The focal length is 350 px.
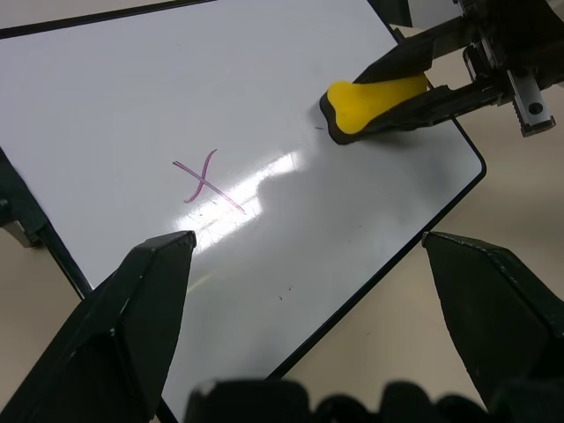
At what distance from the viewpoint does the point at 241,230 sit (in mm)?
177

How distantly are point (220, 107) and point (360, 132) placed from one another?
0.084 metres

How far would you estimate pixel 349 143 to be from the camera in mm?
224

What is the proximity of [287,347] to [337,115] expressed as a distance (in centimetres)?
13.3

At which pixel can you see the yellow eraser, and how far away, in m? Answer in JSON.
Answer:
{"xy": [374, 99], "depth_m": 0.212}

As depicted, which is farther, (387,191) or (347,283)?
(387,191)

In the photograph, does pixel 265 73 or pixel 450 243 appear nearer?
pixel 450 243

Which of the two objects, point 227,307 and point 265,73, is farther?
point 265,73

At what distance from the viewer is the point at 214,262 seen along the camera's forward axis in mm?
166

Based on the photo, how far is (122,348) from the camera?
61mm

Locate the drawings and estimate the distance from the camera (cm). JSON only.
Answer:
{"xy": [206, 181], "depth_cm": 17.7}

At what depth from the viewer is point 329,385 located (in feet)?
0.561

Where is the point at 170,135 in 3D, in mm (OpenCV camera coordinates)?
(-57, -40, 177)

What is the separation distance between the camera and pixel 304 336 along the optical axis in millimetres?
173

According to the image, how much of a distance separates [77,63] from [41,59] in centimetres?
1.5

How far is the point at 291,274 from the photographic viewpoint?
18.0 cm

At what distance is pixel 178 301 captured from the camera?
0.090 meters

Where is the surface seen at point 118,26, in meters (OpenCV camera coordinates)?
(-0.088, -0.101, 0.185)

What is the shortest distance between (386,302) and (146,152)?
0.502 feet
